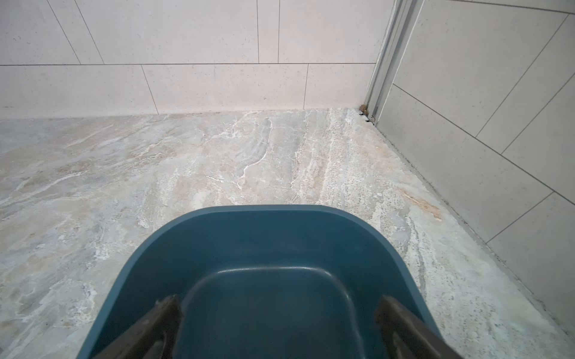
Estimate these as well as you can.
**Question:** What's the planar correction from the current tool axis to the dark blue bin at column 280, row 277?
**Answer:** Right: 0.2 in, down: 2.3 in

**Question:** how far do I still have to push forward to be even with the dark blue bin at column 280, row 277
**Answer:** Approximately 2.7 in

